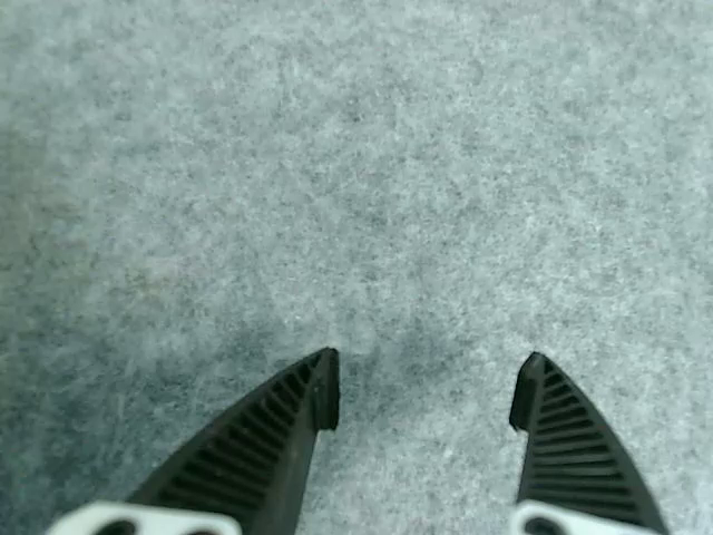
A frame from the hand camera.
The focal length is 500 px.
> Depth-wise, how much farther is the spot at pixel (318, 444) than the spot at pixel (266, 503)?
2.0 in
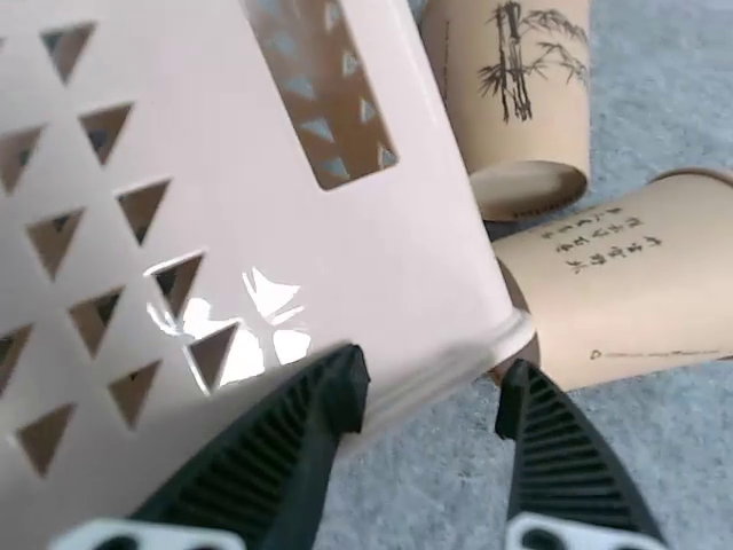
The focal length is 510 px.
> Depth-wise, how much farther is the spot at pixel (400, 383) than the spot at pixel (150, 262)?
0.9 in
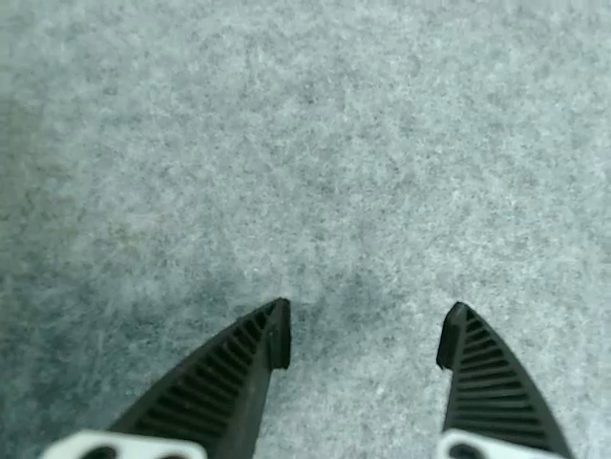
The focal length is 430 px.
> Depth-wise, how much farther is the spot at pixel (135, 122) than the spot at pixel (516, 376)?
2.0 in
